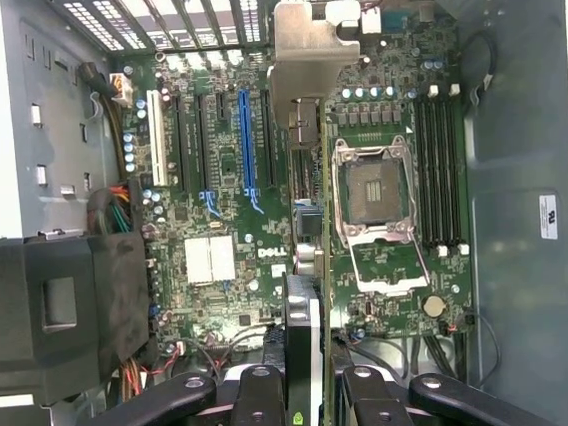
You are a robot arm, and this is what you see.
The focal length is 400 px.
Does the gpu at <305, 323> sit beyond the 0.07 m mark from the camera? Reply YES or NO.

YES

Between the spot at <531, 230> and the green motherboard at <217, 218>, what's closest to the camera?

the spot at <531, 230>

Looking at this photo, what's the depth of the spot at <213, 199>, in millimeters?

371 mm

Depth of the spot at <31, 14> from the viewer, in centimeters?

25 cm

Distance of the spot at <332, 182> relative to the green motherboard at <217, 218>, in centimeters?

11 cm

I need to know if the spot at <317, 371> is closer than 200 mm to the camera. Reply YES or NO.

YES

